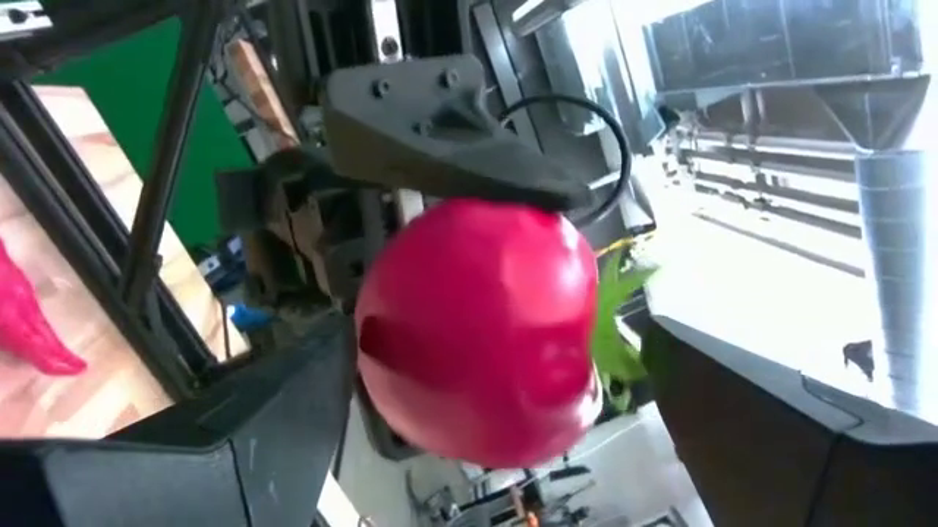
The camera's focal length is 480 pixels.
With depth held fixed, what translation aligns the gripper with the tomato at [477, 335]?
Shift 0.9 centimeters left and 0.7 centimeters up.
